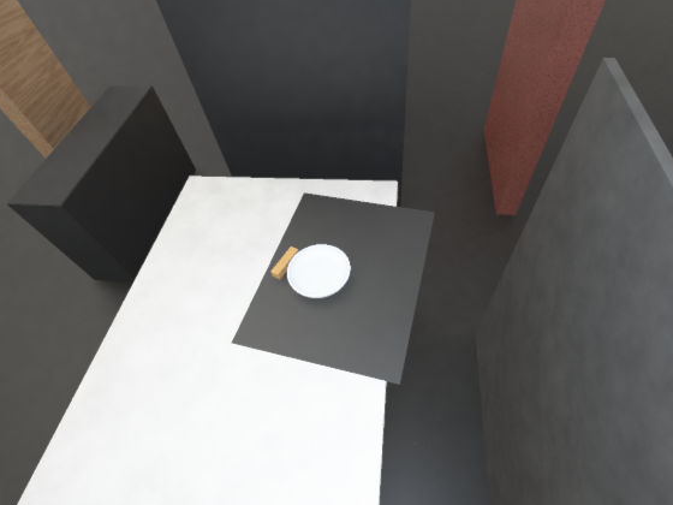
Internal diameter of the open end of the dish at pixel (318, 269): 12 centimetres
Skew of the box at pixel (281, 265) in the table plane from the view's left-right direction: 59 deg
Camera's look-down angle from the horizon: 52 deg
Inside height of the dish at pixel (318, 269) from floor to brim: 2 centimetres
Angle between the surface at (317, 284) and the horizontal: 0 deg
